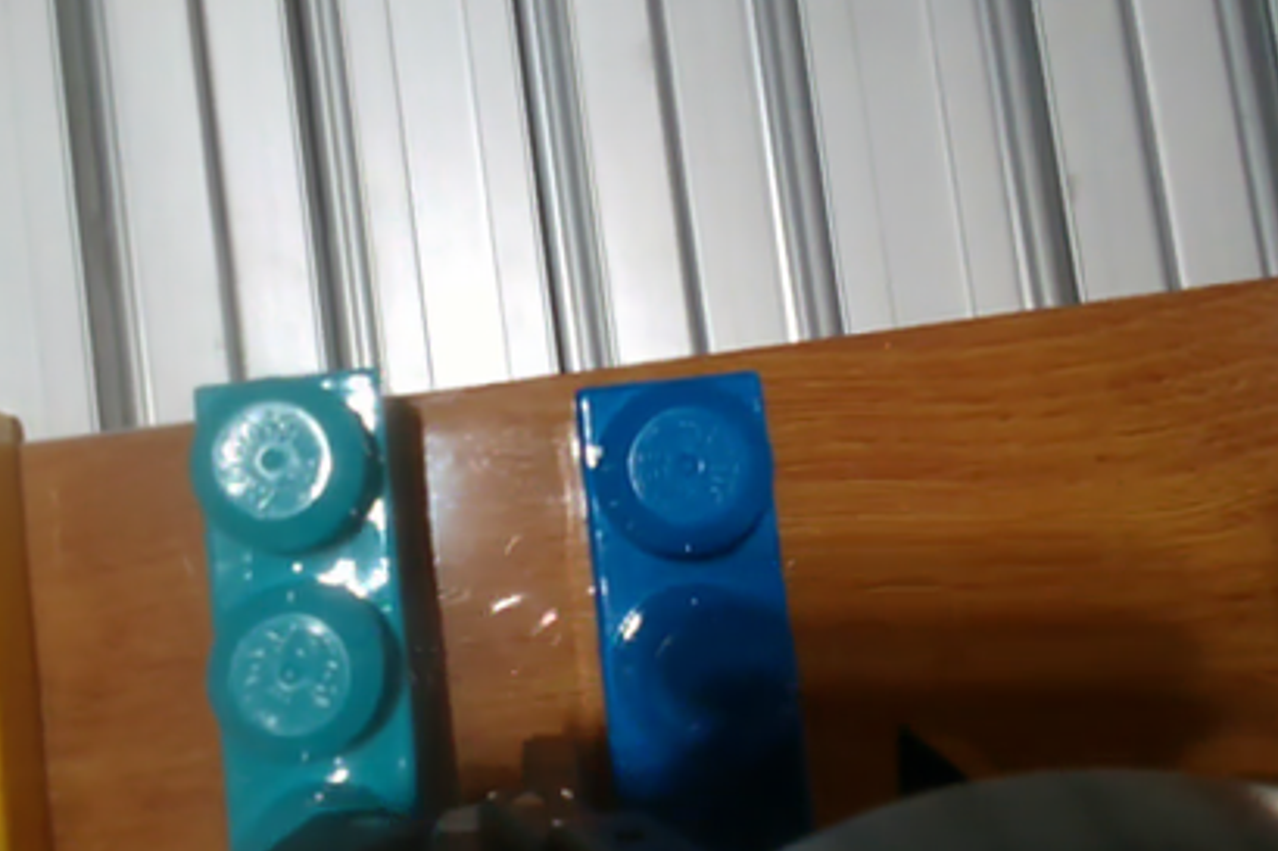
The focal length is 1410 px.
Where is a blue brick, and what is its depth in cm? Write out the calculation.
Pixel: (696, 653)
Edge pixels: (600, 632), (786, 613)
Span in the image = √((786 - 600)² + (632 - 613)²) = 187 px
True span ≈ 3.0 cm
Distance from the camera = focal length · true span / span in the image = 1410 · 3.0 / 187 = 22.6 cm
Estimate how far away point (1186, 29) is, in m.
0.275
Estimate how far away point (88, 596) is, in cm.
26.7
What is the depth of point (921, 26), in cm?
27.6
